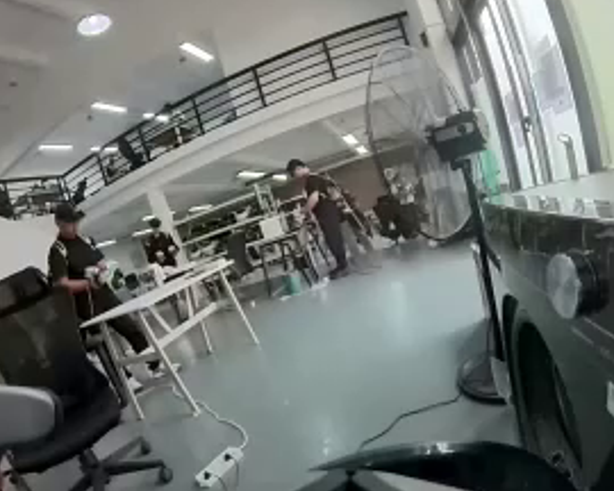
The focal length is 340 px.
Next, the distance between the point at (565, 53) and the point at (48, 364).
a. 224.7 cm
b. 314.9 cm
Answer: b
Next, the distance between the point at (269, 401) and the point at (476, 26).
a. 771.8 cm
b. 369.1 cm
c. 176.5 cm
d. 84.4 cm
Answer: b
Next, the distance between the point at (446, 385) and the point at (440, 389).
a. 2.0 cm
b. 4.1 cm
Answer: b
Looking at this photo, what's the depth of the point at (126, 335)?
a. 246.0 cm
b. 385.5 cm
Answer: a
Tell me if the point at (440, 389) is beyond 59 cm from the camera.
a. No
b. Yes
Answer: b
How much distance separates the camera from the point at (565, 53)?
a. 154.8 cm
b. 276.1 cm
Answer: a
